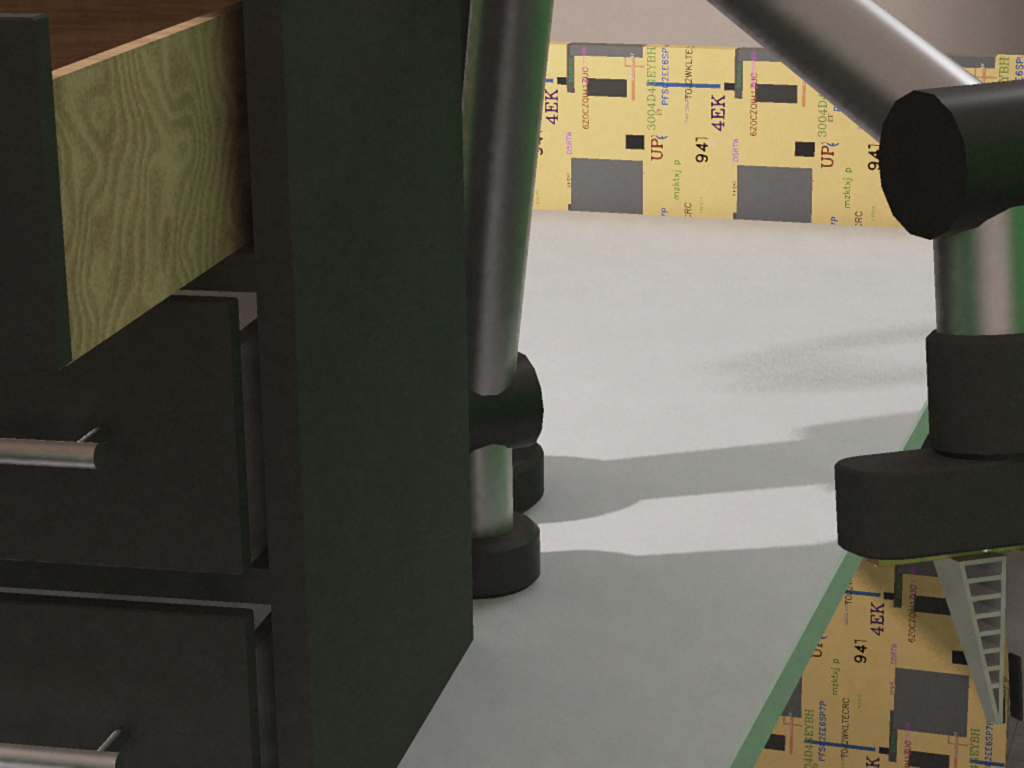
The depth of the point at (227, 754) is 1.031 m.
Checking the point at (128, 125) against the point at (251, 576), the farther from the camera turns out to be the point at (251, 576).
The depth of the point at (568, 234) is 2.398 m.
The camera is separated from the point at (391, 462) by 1.147 m.
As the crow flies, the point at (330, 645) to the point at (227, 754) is 0.068 m.
